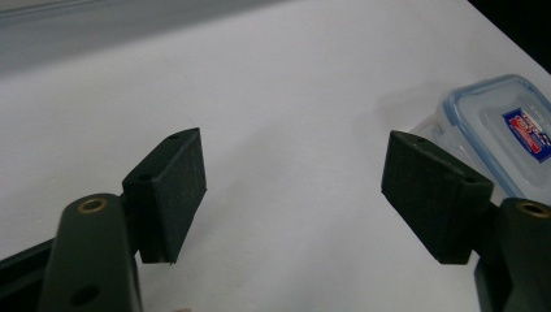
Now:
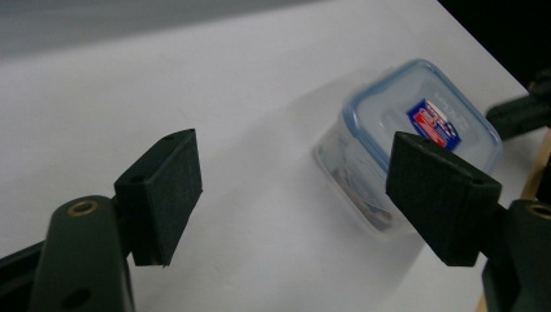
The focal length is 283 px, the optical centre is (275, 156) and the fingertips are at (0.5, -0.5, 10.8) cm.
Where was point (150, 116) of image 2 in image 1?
[153, 119]
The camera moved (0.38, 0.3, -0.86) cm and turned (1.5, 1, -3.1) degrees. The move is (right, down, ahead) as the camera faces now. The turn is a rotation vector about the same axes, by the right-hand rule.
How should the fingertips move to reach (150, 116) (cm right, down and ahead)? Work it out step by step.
Same point in image 1: (153, 119)
Lens distortion: small
Without the rotation = (153, 119) rotated by (-1.5, -1, 3.1) degrees = (150, 120)
Parallax in y = 120 - 116 = 4 px, too small to triangulate
Depth by eye ≈ 16.0 cm
Right of the camera = (x - centre x) * depth / focal length = (150 - 275) * 16.0 / 283 = -7.1 cm
Down from the camera = (y - centre y) * depth / focal length = (116 - 156) * 16.0 / 283 = -2.3 cm
From the fingertips = (right, down, depth) - fingertips = (-7.1, -2.3, 16.0) - (0.5, -0.5, 10.8) = (-7.6, -1.8, 5.2) cm
Would closing now pinch that exact spot? no
